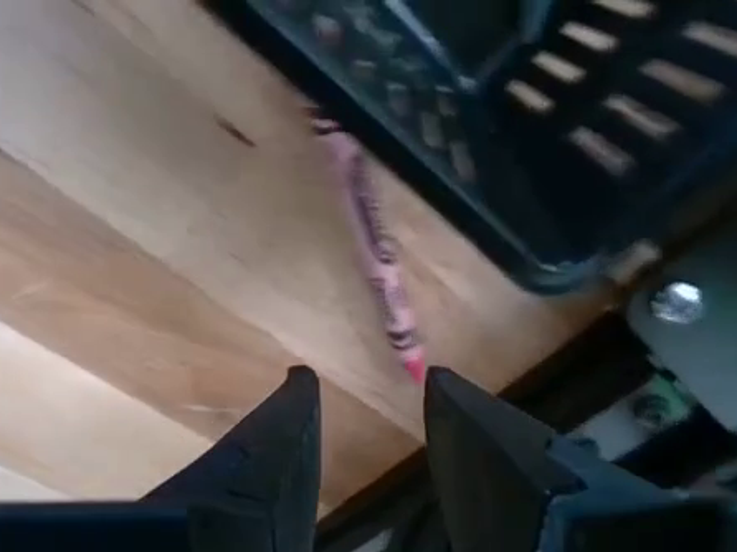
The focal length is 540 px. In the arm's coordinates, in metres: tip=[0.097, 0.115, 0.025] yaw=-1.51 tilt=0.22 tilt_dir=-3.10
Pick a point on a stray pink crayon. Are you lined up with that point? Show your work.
Stray pink crayon: pixel (372, 266)
Spot straight below the gripper: (369, 288)
Offset right in the image: about 0.000 m
Offset up in the image: about 0.007 m
Image right, in the arm's axes = (cos(yaw), sin(yaw)) = (cos(-1.51), sin(-1.51)) = (0.061, -0.998)
Image up, in the arm's axes = (-sin(yaw), cos(yaw)) = (0.998, 0.061)
Move = offset right * image right + offset up * image up = 0.000 * (0.061, -0.998) + 0.007 * (0.998, 0.061) = (0.007, 0.000) m
Target = tip + move = (0.097, 0.115) + (0.007, 0.000) = (0.104, 0.115) m
Distance to move = sqrt(0.007^2 + 0.000^2) = 0.007 m
Lined up (within 0.02 m)? 0.007 < 0.02, so yes
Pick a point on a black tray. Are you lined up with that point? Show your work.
Black tray: pixel (567, 116)
Spot straight below the gripper: (369, 288)
Offset right in the image: about 0.031 m
Offset up in the image: about 0.050 m
Image right, in the arm's axes = (cos(yaw), sin(yaw)) = (cos(-1.51), sin(-1.51)) = (0.061, -0.998)
Image up, in the arm's axes = (-sin(yaw), cos(yaw)) = (0.998, 0.061)
Move = offset right * image right + offset up * image up = 0.031 * (0.061, -0.998) + 0.050 * (0.998, 0.061) = (0.052, -0.028) m
Target = tip + move = (0.097, 0.115) + (0.052, -0.028) = (0.149, 0.087) m
Distance to move = sqrt(0.052^2 + (-0.028)^2) = 0.059 m
Lined up (within 0.02 m)? 0.059 >= 0.02, so no
